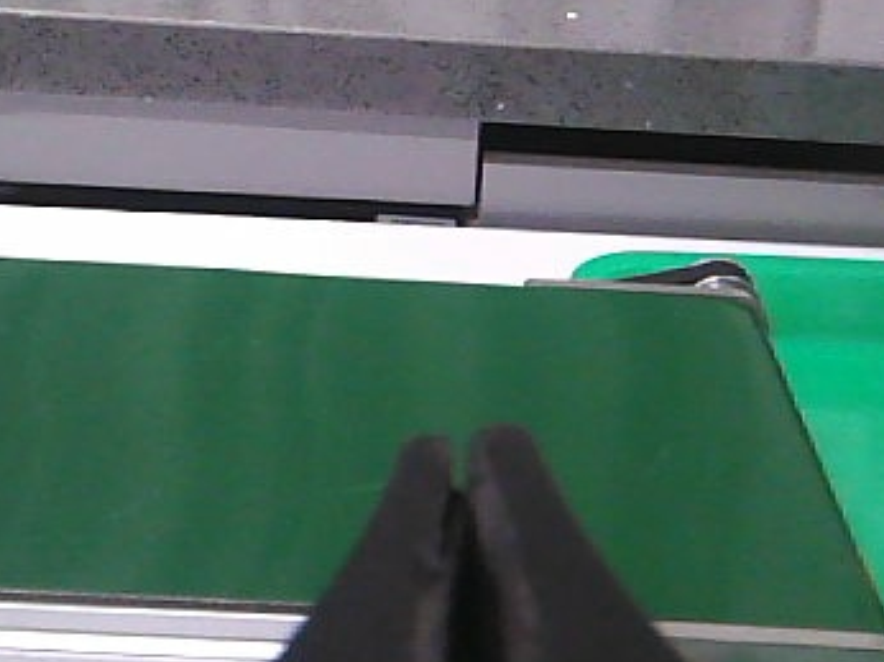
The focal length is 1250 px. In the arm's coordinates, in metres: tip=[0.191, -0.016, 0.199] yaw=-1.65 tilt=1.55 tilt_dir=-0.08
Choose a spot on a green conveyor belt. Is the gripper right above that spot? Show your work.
Green conveyor belt: pixel (167, 410)
Going straight down, the gripper lands: below the image
Error right in the image ~ -0.078 m
Error up in the image ~ 0.190 m
Image right, in the arm's axes = (cos(yaw), sin(yaw)) = (cos(-1.65), sin(-1.65)) = (-0.079, -0.997)
Image up, in the arm's axes = (-sin(yaw), cos(yaw)) = (0.997, -0.079)
Move = error right * image right + error up * image up = -0.078 * (-0.079, -0.997) + 0.190 * (0.997, -0.079) = (0.196, 0.063) m
New position = tip + move = (0.191, -0.016) + (0.196, 0.063) = (0.387, 0.047) m
Distance to move = sqrt(0.196**2 + 0.063**2) = 0.206 m
Lined up (within 0.02 m)? 0.206 >= 0.02, so no
